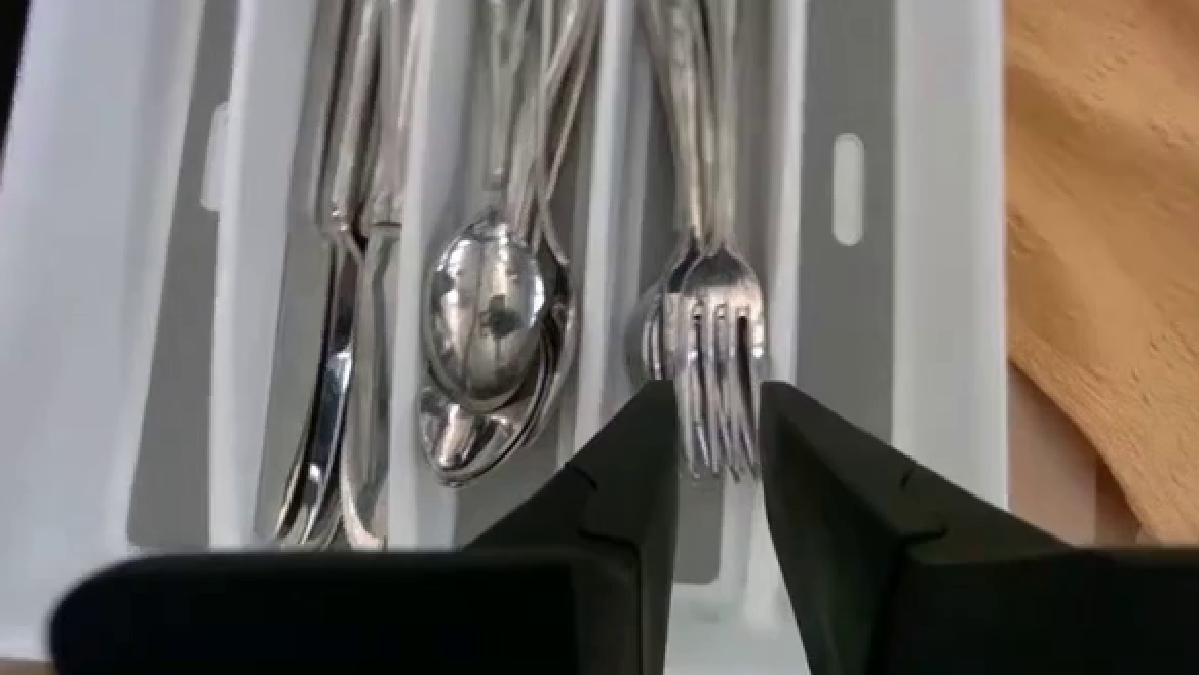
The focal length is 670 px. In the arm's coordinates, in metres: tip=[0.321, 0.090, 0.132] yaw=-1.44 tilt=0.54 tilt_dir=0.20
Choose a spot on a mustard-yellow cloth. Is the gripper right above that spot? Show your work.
Mustard-yellow cloth: pixel (1161, 21)
Spot straight below the gripper: (701, 421)
Gap right in the image ~ 0.176 m
Gap up in the image ~ 0.148 m
Image right, in the arm's axes = (cos(yaw), sin(yaw)) = (cos(-1.44), sin(-1.44)) = (0.130, -0.991)
Image up, in the arm's axes = (-sin(yaw), cos(yaw)) = (0.991, 0.130)
Move = gap right * image right + gap up * image up = 0.176 * (0.130, -0.991) + 0.148 * (0.991, 0.130) = (0.170, -0.155) m
Target = tip + move = (0.321, 0.090) + (0.170, -0.155) = (0.491, -0.065) m
Length of the move = sqrt(0.170**2 + (-0.155)**2) = 0.230 m
Lined up (within 0.02 m)? 0.230 >= 0.02, so no
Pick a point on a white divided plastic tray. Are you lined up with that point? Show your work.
White divided plastic tray: pixel (89, 183)
Spot straight below the gripper: (701, 421)
Gap right in the image ~ -0.206 m
Gap up in the image ~ 0.080 m
Image right, in the arm's axes = (cos(yaw), sin(yaw)) = (cos(-1.44), sin(-1.44)) = (0.130, -0.991)
Image up, in the arm's axes = (-sin(yaw), cos(yaw)) = (0.991, 0.130)
Move = gap right * image right + gap up * image up = -0.206 * (0.130, -0.991) + 0.080 * (0.991, 0.130) = (0.053, 0.215) m
Target = tip + move = (0.321, 0.090) + (0.053, 0.215) = (0.374, 0.305) m
Length of the move = sqrt(0.053**2 + 0.215**2) = 0.221 m
Lined up (within 0.02 m)? 0.221 >= 0.02, so no
